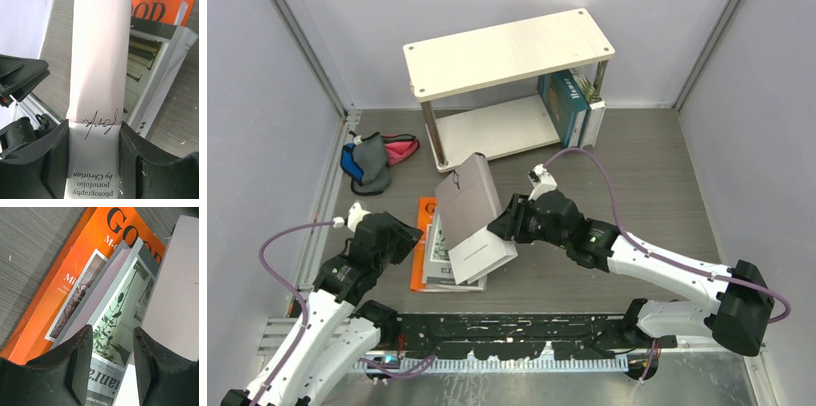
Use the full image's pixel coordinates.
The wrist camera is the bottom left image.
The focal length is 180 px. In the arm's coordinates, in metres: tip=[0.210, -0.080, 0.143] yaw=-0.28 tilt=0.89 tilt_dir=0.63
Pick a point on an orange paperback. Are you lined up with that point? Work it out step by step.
Orange paperback: pixel (59, 281)
Where the gripper would land if lowered vertically: (63, 307)
Offset right in the picture ~ -0.003 m
Offset up in the picture ~ 0.033 m
Picture right, in the arm's axes = (cos(yaw), sin(yaw)) = (cos(-0.28), sin(-0.28)) = (0.961, -0.276)
Picture up, in the arm's axes = (-sin(yaw), cos(yaw)) = (0.276, 0.961)
Move = offset right * picture right + offset up * picture up = -0.003 * (0.961, -0.276) + 0.033 * (0.276, 0.961) = (0.006, 0.033) m
Target = tip + move = (0.210, -0.080) + (0.006, 0.033) = (0.216, -0.047) m
Distance to move = sqrt(0.006**2 + 0.033**2) = 0.034 m
Lined up (within 0.02 m)? 0.034 >= 0.02, so no
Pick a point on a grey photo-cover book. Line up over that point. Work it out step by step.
Grey photo-cover book: pixel (117, 302)
Where the gripper would land if lowered vertically: (63, 307)
Offset right in the picture ~ 0.056 m
Offset up in the picture ~ 0.007 m
Picture right, in the arm's axes = (cos(yaw), sin(yaw)) = (cos(-0.28), sin(-0.28)) = (0.961, -0.276)
Picture up, in the arm's axes = (-sin(yaw), cos(yaw)) = (0.276, 0.961)
Move = offset right * picture right + offset up * picture up = 0.056 * (0.961, -0.276) + 0.007 * (0.276, 0.961) = (0.056, -0.009) m
Target = tip + move = (0.210, -0.080) + (0.056, -0.009) = (0.266, -0.089) m
Distance to move = sqrt(0.056**2 + (-0.009)**2) = 0.057 m
Lined up already (within 0.02 m)? 0.057 >= 0.02, so no
